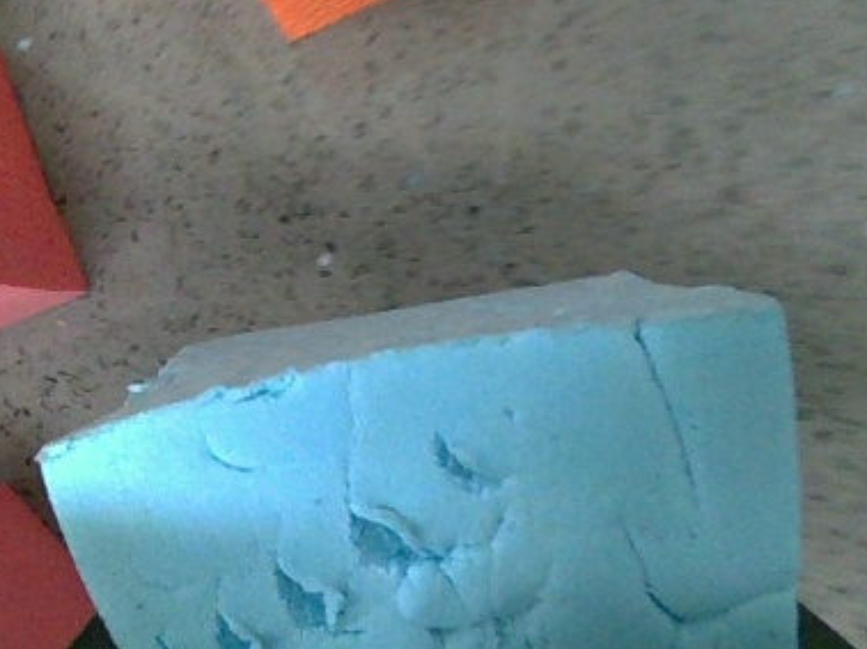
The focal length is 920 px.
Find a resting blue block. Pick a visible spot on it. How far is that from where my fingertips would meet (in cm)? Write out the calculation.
Where the fingertips would meet: at (429, 561), depth ≈ 10.2 cm
Resting blue block: at (446, 572), depth ≈ 7.2 cm
Forward = object depth − fingertip depth = 7.2 − 10.2 = -3.0 cm
Right of the fingertips ≈ -0.1 cm
Down from the fingertips ≈ -0.5 cm
Straight-line distance = √(forward² + right² + down²) = √((-3.0)² + (-0.1)² + (-0.5)²) = 3.0 cm
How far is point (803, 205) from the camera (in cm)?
18.3
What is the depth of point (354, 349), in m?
0.076
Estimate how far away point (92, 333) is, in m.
0.197
